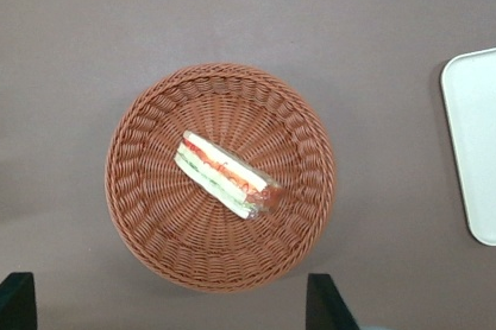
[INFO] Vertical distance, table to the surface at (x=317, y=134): 5 cm
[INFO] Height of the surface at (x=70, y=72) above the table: 0 cm
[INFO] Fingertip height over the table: 48 cm
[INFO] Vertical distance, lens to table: 64 cm
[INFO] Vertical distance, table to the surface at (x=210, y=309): 0 cm
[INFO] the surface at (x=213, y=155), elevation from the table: 8 cm
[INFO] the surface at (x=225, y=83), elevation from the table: 3 cm
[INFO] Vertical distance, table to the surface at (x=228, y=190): 10 cm
